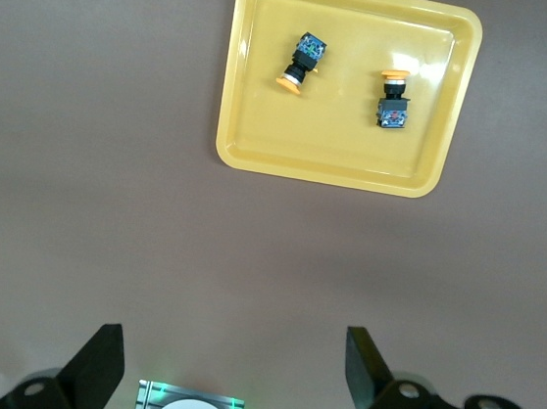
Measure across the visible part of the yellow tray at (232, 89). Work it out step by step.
Actual span ≈ 33.6 cm
Edges: (226, 64), (459, 108)
Apparent span = √((459 - 226)² + (108 - 64)²) = 237 px
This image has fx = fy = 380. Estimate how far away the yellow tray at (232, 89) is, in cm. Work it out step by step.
Depth = focal length · actual span / apparent span = 380 · 33.6 / 237 = 53.9 cm
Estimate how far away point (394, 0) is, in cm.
50.1
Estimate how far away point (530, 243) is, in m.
0.622
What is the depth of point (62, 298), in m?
0.641
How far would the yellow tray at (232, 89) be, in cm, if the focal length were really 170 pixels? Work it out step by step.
Depth = focal length · actual span / apparent span = 170 · 33.6 / 237 = 24.1 cm
